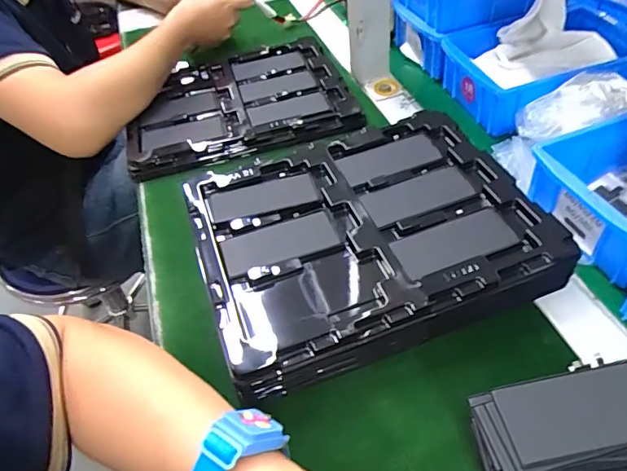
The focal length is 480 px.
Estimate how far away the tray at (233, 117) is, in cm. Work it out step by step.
Edges: (127, 154), (356, 99)
Actual size ≈ 30.0 cm
Apparent size = √((356 − 127)² + (154 − 99)²) = 236 px
Distance from the camera = focal length × actual size ÷ apparent size = 480 × 30.0 ÷ 236 = 61.0 cm
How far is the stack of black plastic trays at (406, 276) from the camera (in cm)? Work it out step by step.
Edges: (221, 345), (568, 231)
Actual size ≈ 32.4 cm
Apparent size = √((568 − 221)² + (345 − 231)²) = 365 px
Distance from the camera = focal length × actual size ÷ apparent size = 480 × 32.4 ÷ 365 = 42.6 cm
